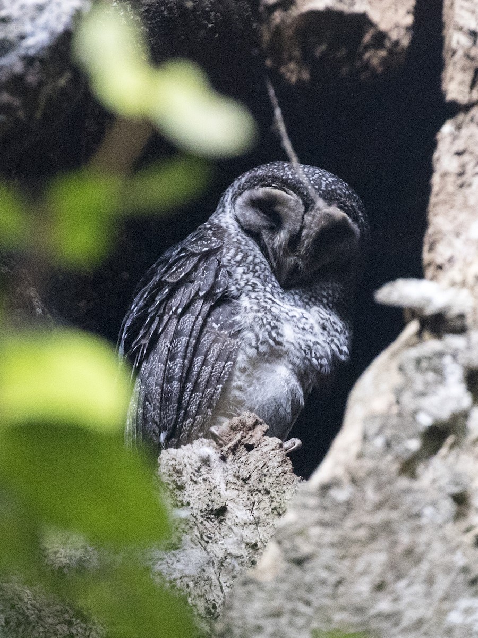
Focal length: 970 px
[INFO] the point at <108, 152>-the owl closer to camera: The point at <108, 152>
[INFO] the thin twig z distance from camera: 0.906 metres
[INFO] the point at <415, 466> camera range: 0.559 metres
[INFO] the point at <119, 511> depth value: 0.370 metres
